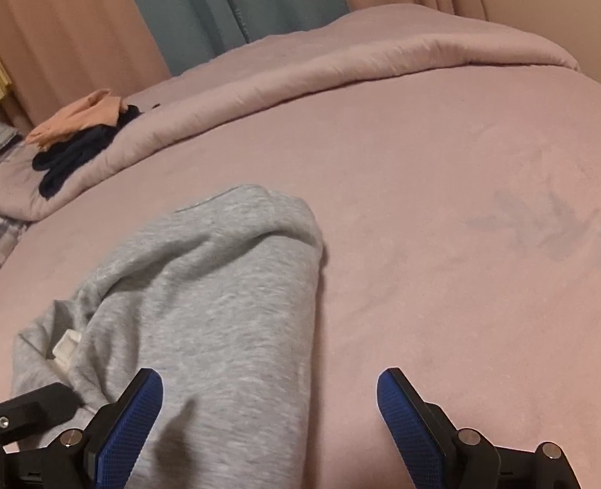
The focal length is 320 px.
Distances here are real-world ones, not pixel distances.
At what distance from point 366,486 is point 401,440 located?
6.2cm

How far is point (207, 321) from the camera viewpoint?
0.509 ft

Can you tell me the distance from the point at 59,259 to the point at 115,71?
3.886 feet

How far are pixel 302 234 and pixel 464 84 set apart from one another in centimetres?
48.6

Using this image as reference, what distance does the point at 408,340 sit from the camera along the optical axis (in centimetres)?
17.3

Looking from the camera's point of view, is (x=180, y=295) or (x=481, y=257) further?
(x=481, y=257)

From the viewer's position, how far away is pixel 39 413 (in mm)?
88

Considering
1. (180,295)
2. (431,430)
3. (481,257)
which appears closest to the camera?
(431,430)

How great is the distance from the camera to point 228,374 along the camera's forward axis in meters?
0.127

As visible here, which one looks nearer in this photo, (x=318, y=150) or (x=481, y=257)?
(x=481, y=257)

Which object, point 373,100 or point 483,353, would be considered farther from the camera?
point 373,100

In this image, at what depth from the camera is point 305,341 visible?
0.501ft

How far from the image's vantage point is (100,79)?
1.160 meters

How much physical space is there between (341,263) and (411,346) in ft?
0.281

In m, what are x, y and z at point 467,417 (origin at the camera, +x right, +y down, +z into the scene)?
(0.087, 0.083, 0.129)

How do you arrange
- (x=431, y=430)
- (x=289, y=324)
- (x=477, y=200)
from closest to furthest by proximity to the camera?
1. (x=431, y=430)
2. (x=289, y=324)
3. (x=477, y=200)

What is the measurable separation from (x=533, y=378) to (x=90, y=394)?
0.747 ft

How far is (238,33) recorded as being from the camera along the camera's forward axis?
113.0 cm

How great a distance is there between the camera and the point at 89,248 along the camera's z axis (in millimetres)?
425

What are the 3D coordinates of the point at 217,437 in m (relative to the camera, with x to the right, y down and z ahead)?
(-0.031, 0.073, 0.103)

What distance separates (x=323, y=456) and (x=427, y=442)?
8.9 centimetres

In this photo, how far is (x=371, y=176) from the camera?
31.9 centimetres

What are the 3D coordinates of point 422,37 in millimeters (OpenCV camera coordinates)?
(261, -442, 537)
